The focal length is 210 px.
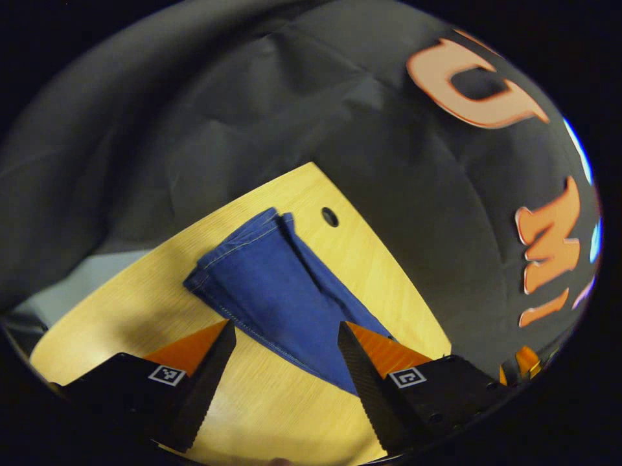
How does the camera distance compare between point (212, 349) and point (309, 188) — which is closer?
point (212, 349)

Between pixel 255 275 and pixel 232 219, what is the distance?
0.109m

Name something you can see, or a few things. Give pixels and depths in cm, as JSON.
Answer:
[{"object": "cuffs", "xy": [238, 250], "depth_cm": 27.9}, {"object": "bench", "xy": [147, 305], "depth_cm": 16.1}, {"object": "jeans", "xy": [270, 285], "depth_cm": 28.5}]

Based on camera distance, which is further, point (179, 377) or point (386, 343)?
point (386, 343)

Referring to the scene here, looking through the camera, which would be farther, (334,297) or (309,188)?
(309,188)

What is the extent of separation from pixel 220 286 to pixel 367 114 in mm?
505

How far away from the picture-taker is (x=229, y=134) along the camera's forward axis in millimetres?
482

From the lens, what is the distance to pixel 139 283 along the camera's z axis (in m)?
0.167

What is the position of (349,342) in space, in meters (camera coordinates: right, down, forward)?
(0.029, 0.085, 0.124)

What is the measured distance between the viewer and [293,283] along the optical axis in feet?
1.039

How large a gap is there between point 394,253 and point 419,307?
0.252m

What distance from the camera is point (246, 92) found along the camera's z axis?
1.214ft

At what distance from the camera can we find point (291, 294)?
0.302 meters

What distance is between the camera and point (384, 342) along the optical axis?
0.111m

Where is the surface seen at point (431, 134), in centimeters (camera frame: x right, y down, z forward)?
(28.5, -25.8, 36.9)

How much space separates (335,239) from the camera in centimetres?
47.6

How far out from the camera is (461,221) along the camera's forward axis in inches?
17.72

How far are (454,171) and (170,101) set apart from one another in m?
0.668
